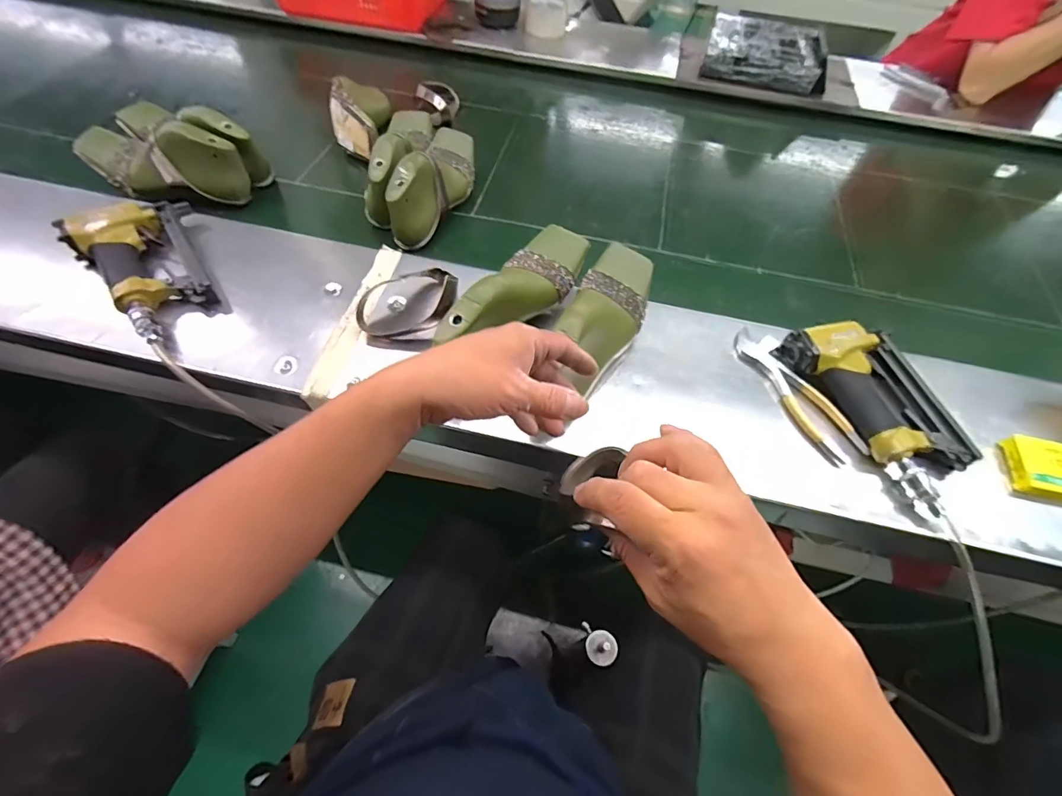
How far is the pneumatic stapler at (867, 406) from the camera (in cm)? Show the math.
Endpoints: (775, 346), (943, 515)
True size ~ 27.0 cm
Apparent size = sqrt((943 - 775)**2 + (515 - 346)**2) = 238 px
Focal length ~ 460 px
Depth = focal length * true size / apparent size = 460 * 27.0 / 238 = 52.2 cm
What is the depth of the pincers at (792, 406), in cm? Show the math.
Endpoints: (737, 333), (849, 462)
True size ~ 20.1 cm
Apparent size = sqrt((849 - 737)**2 + (462 - 333)**2) = 171 px
Depth = focal length * true size / apparent size = 460 * 20.1 / 171 = 54.1 cm
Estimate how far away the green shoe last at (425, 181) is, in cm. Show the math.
Endpoints: (472, 137), (390, 229)
True size ~ 19.0 cm
Apparent size = sqrt((472 - 390)**2 + (229 - 137)**2) = 123 px
Depth = focal length * true size / apparent size = 460 * 19.0 / 123 = 71.1 cm
